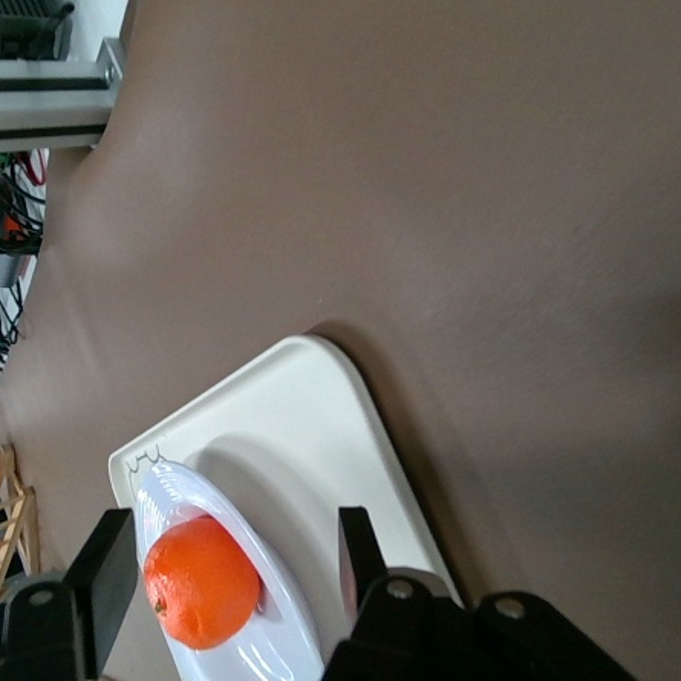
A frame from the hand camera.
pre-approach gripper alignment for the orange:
left: 0.030 m; down: 0.113 m
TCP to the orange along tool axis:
0.168 m
